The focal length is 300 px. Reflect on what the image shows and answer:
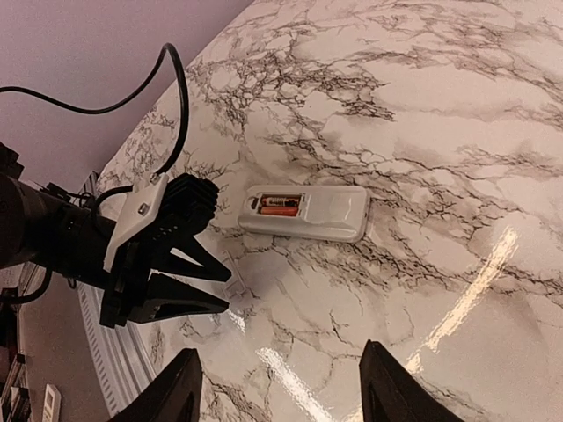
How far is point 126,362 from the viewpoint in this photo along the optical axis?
0.34 meters

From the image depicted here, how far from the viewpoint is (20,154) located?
0.55 meters

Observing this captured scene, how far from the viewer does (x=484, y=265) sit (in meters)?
0.18

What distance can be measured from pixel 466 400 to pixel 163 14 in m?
0.84

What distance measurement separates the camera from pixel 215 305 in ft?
0.78

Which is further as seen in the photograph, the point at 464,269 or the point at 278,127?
the point at 278,127

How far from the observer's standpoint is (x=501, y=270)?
0.17 metres

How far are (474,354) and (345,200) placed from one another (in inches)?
6.33

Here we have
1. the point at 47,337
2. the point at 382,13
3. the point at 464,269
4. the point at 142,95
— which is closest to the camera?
the point at 464,269

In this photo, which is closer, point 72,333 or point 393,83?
point 393,83

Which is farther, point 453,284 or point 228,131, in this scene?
point 228,131

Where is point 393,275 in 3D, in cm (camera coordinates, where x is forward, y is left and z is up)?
(22.0, -9.3, -5.2)

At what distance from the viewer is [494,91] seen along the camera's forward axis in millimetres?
227

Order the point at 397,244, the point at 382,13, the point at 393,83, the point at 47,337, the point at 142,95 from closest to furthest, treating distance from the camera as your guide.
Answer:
the point at 397,244 → the point at 393,83 → the point at 382,13 → the point at 47,337 → the point at 142,95

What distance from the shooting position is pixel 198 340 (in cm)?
29.1

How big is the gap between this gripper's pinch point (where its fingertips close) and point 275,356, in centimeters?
16.5

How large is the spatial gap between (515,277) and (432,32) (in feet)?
0.99

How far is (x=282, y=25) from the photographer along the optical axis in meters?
0.49

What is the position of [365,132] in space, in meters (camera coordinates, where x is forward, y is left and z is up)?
(0.292, -0.093, 0.078)

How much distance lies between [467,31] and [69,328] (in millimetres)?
781

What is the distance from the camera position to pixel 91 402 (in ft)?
1.11

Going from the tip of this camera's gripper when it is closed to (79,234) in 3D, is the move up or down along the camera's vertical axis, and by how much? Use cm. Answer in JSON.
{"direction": "up", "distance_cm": 3.3}

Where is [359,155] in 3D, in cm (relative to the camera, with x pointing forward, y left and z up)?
(28.5, -8.3, 5.2)

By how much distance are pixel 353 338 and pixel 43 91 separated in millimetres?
753

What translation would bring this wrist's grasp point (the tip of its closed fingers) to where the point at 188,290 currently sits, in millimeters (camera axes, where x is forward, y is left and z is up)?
(127, 68, -11)

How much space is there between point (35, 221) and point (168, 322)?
0.23m

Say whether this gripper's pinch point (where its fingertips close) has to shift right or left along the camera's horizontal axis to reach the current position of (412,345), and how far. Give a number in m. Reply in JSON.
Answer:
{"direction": "right", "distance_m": 0.097}
